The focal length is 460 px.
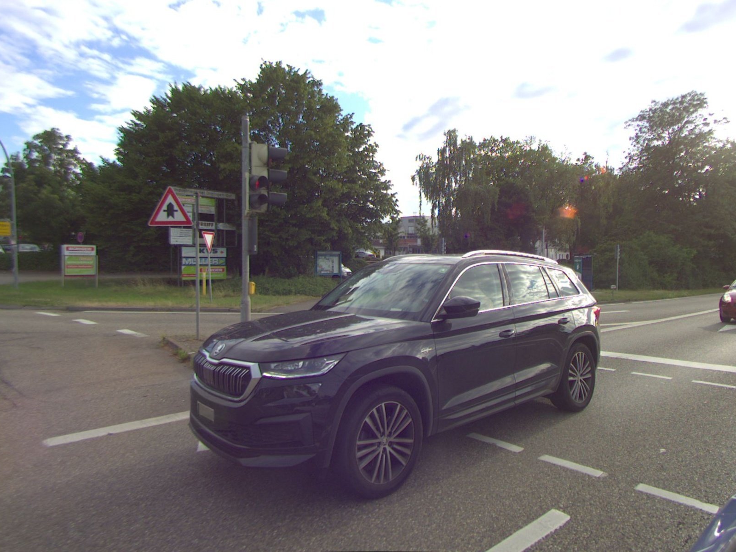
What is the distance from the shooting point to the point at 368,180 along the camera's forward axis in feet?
90.5

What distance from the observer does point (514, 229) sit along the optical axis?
149 feet

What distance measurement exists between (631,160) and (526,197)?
33.1 ft

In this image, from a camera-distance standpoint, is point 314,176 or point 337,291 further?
point 314,176

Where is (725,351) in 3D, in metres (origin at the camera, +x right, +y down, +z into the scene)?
(6.33, 1.28, 7.94)

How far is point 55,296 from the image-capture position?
58.4 feet

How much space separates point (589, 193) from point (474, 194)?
3001cm

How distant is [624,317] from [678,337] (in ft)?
15.0

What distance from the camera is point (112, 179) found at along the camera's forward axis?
2477 centimetres

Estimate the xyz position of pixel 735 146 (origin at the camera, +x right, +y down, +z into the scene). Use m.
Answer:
(31.80, -10.73, 38.56)

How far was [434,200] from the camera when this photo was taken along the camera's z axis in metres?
44.6

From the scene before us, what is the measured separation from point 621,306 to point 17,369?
19016 millimetres

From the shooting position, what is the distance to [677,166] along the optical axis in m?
41.9

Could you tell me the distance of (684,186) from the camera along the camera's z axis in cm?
4146

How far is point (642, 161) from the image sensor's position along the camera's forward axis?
139ft

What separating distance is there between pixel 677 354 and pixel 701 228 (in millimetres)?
39753

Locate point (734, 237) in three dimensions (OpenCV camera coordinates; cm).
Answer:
(3540, -354, 4308)

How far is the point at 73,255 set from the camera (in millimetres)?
22663

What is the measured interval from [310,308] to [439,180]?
4130 cm

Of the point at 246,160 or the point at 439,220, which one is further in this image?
the point at 439,220

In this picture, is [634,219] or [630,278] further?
[634,219]

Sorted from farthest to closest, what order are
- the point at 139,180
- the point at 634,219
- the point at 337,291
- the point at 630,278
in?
the point at 634,219, the point at 630,278, the point at 139,180, the point at 337,291

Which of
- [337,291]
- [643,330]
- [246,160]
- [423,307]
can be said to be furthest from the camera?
[643,330]
